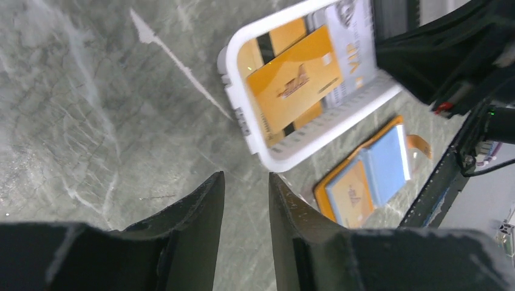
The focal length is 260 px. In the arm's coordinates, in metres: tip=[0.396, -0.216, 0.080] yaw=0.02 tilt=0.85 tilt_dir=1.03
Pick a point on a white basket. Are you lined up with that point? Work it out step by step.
White basket: pixel (281, 157)
Where the gripper would land, going straight down: (204, 154)
Error right in the picture: about 0.054 m
Error up in the picture: about -0.002 m
Picture right, in the arm's axes = (cos(yaw), sin(yaw)) = (cos(0.02), sin(0.02)) = (1.000, 0.020)
Picture up, in the arm's axes = (-sin(yaw), cos(yaw)) = (-0.020, 1.000)
Move = error right * picture right + error up * picture up = 0.054 * (1.000, 0.020) + (-0.002) * (-0.020, 1.000) = (0.054, -0.001) m
Target = tip + move = (0.396, -0.216) + (0.054, -0.001) = (0.450, -0.217) m
Distance to move = sqrt(0.054^2 + (-0.001)^2) = 0.054 m
Lined up (within 0.02 m)? 0.054 >= 0.02, so no
